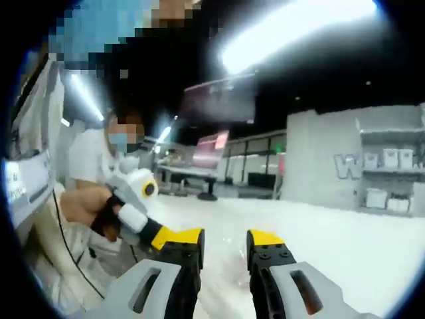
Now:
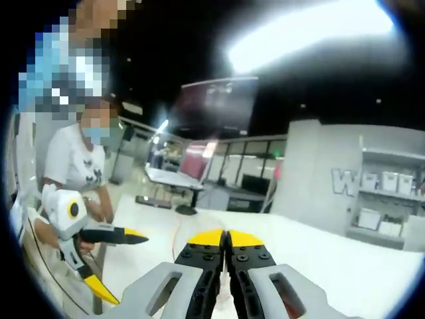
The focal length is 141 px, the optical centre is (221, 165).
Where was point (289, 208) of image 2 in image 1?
[297, 199]
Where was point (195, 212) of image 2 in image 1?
[216, 198]
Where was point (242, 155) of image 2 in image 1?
[245, 156]
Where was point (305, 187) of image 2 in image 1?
[310, 176]
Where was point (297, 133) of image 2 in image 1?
[295, 126]
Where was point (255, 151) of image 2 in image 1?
[257, 149]
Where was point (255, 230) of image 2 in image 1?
[273, 210]
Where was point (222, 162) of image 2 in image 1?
[226, 164]
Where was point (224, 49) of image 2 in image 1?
[215, 53]
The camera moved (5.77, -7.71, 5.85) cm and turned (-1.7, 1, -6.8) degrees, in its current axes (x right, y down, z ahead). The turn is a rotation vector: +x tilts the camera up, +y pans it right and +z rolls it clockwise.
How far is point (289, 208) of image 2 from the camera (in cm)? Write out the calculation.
Same point in image 1: (297, 199)
Lens distortion: too large to triangulate
Depth by eye ≈ 258.1 cm
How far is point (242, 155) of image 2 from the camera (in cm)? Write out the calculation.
Same point in image 1: (245, 156)
Lens distortion: small
With the camera's turn undone = (245, 156) rotated by (1.7, -1, 6.8) degrees = (244, 155)
Disparity in x = 244 − 242 = 2 px, too small to triangulate
Depth by eye ≈ 474.0 cm
